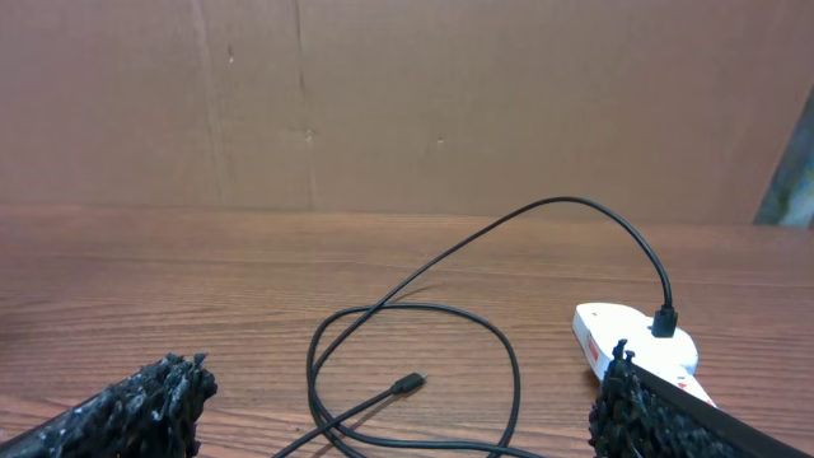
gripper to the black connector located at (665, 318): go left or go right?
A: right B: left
A
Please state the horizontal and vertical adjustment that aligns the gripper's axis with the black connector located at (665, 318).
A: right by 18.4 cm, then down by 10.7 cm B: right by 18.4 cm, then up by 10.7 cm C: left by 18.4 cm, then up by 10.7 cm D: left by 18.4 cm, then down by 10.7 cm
A
